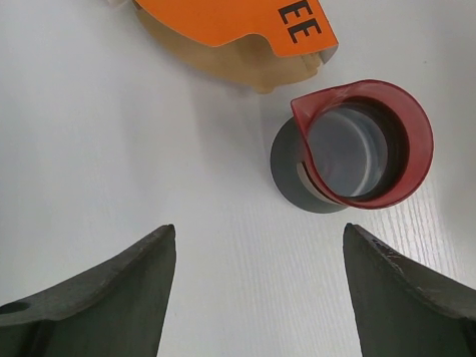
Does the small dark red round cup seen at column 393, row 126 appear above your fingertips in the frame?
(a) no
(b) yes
b
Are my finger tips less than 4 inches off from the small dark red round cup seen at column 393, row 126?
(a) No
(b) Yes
a
